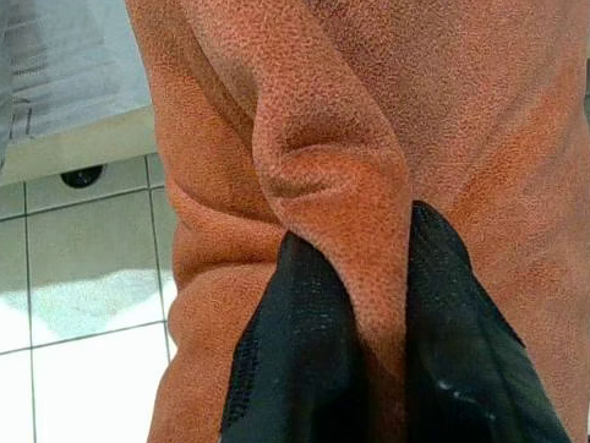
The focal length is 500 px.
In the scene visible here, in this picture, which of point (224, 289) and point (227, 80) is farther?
point (224, 289)

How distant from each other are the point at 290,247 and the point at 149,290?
66.6 centimetres

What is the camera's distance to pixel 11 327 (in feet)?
2.330

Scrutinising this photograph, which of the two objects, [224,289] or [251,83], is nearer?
[251,83]

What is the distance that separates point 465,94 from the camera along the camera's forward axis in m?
0.101

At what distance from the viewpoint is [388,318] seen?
2.45 inches

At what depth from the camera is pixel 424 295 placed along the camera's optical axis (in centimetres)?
6.2

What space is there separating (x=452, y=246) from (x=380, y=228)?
0.011 metres

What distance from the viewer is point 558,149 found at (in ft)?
0.393

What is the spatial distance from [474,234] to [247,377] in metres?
0.066

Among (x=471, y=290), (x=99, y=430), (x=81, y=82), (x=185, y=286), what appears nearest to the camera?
(x=471, y=290)

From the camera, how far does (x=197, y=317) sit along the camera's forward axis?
0.387 feet

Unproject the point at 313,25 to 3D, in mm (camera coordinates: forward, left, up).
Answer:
(74, -3, 31)

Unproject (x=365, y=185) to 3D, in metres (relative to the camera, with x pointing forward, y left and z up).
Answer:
(0.068, -0.010, 0.005)

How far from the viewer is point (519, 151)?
110mm

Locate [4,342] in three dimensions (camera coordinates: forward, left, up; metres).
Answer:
(0.707, 0.404, -0.167)

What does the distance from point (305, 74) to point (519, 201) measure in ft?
0.220

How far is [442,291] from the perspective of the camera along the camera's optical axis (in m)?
0.062

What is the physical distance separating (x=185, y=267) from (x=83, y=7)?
284mm

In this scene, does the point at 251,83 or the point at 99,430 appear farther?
the point at 99,430

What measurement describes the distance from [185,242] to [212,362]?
0.035 metres

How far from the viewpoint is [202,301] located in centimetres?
11.8

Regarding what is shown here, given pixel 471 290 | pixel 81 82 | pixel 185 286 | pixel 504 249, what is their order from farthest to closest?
1. pixel 81 82
2. pixel 185 286
3. pixel 504 249
4. pixel 471 290
